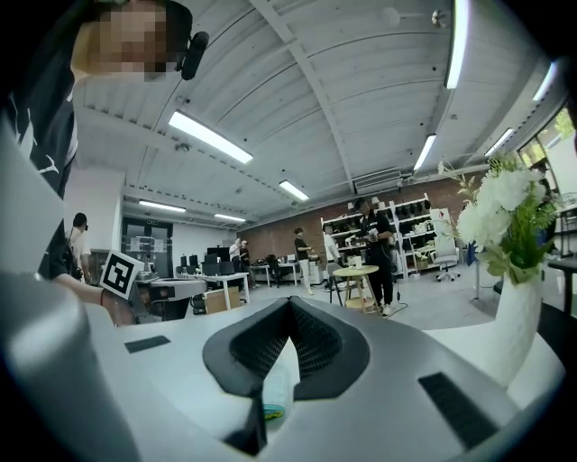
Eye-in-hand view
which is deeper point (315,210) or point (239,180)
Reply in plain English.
Between point (239,180) and point (315,210), the one that lies farther from the camera is point (315,210).
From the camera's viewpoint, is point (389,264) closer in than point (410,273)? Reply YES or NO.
YES.
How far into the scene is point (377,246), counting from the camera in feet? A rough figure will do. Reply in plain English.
Point (377,246) appears at a camera distance of 5 feet.
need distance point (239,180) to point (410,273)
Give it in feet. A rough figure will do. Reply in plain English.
Straight-line distance, point (239,180) to point (410,273): 16 feet.
